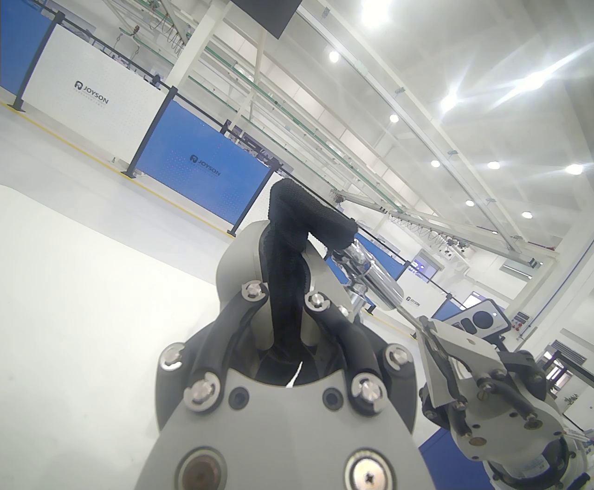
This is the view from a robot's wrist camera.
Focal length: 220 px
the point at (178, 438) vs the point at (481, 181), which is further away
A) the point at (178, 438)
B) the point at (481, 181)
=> B) the point at (481, 181)
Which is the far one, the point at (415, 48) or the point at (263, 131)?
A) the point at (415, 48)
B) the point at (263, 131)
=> B) the point at (263, 131)
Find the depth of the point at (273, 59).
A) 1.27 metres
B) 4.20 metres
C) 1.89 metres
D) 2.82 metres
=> B) 4.20 metres
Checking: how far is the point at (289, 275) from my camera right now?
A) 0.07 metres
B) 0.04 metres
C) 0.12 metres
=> C) 0.12 metres
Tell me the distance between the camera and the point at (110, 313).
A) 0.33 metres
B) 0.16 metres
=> A) 0.33 metres
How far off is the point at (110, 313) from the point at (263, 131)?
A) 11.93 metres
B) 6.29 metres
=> B) 6.29 metres
